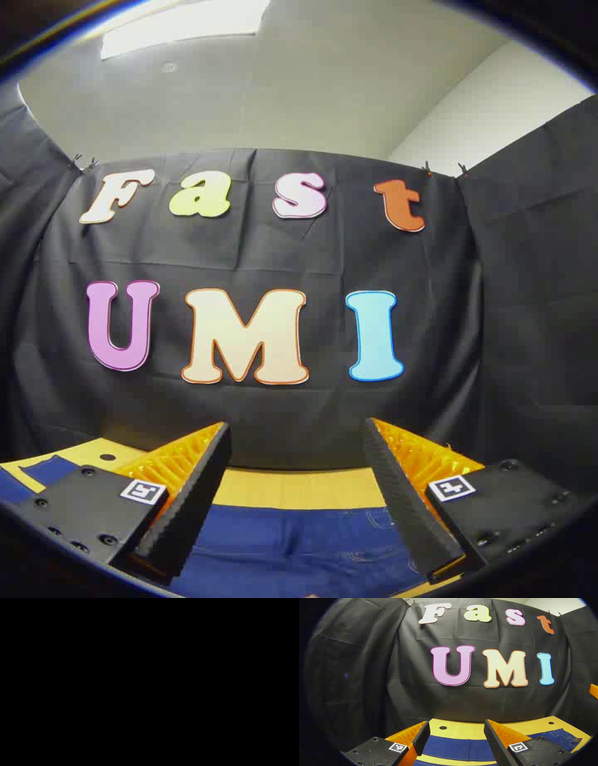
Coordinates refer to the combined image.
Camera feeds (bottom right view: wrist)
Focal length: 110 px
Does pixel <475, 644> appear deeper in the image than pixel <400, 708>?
no

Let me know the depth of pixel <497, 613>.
around 42.9 cm

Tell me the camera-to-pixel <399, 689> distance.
around 60.1 cm

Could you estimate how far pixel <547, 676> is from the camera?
around 38.0 cm

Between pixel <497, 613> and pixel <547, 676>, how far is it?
around 50.0 cm

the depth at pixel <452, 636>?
around 48.5 cm

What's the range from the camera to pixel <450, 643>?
around 49.2 cm

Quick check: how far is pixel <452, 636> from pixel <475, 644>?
around 12.6 cm

